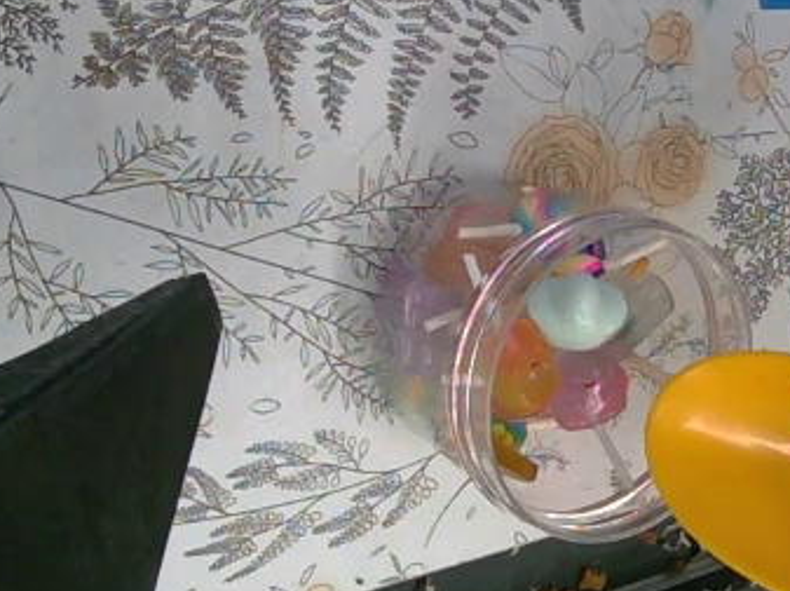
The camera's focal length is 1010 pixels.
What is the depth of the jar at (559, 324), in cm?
25.1
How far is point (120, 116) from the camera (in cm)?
24.0
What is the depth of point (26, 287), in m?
0.234
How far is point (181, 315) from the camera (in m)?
0.135
